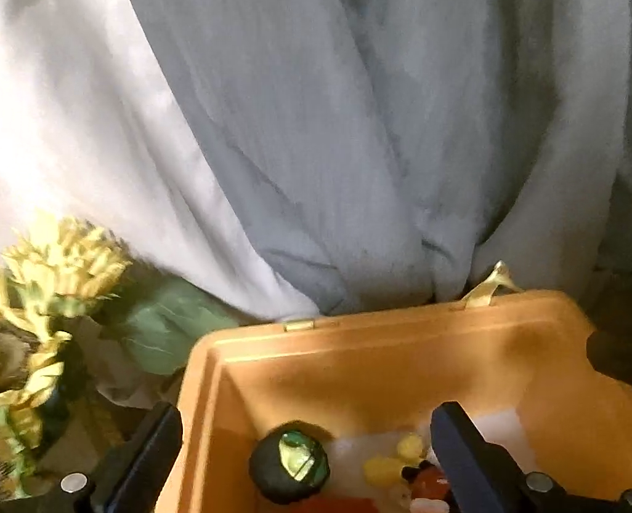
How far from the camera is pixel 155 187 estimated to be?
26.3 centimetres

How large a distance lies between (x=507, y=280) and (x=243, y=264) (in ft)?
0.76

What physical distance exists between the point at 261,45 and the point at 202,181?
0.516 feet

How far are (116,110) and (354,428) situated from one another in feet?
1.08

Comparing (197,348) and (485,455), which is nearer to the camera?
(485,455)

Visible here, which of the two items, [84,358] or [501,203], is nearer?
[84,358]

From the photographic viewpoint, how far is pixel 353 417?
303mm

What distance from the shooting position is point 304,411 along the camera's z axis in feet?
0.97

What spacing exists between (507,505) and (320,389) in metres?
0.23

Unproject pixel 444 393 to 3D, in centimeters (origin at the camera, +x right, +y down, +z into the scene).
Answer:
(11.0, 11.4, 29.3)

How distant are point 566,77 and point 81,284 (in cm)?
30.4

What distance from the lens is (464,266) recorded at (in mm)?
301

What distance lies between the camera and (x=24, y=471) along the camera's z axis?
0.361 feet

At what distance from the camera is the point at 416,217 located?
0.911 feet

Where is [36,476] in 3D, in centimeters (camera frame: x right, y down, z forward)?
(-17.4, 12.9, 15.5)

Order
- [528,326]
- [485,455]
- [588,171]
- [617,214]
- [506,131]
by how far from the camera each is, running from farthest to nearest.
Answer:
[617,214] → [528,326] → [506,131] → [588,171] → [485,455]

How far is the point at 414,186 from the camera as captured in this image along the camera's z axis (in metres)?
0.26

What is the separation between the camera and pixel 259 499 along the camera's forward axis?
10.32 inches

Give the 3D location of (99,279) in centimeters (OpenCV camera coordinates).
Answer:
(-12.8, 1.0, 19.8)

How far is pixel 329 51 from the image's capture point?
0.18 metres

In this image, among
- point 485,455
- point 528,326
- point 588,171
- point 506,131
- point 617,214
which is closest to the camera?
point 485,455

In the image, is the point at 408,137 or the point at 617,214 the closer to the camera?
the point at 408,137

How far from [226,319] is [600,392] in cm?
27.8
